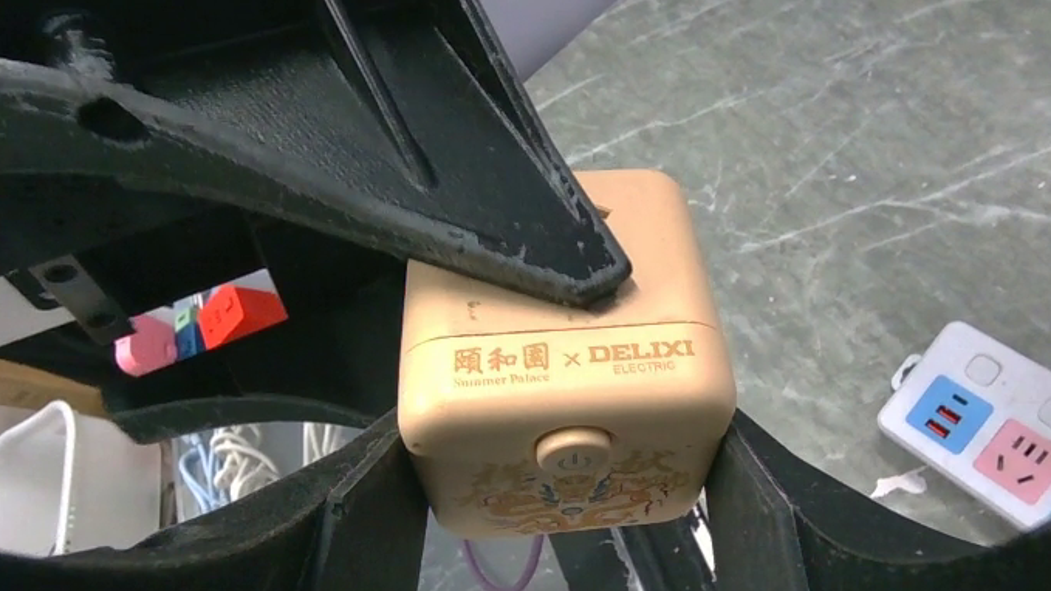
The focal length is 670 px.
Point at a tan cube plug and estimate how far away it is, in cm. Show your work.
Position in the image: (567, 404)
Edges: (400, 369), (722, 337)
Span in the image = sqrt((722 - 400)^2 + (369 - 337)^2) = 324 px
Real span: about 5.3 cm
Depth = focal length * real span / span in the image = 670 * 5.3 / 324 = 11.0 cm
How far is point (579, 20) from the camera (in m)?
0.67
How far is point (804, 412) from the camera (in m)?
0.45
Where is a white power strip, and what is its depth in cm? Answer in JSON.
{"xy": [1033, 443], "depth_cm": 35.3}
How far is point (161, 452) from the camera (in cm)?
103.0
